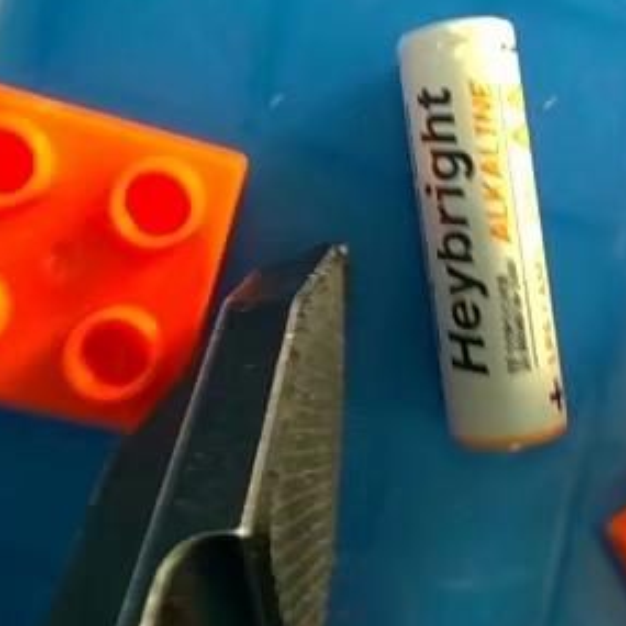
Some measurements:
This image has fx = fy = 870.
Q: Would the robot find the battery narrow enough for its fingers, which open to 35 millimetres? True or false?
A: True
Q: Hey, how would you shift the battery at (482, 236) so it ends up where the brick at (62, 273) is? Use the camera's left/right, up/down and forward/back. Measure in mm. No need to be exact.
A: Left by 44 millimetres, down by 4 millimetres, back by 13 millimetres
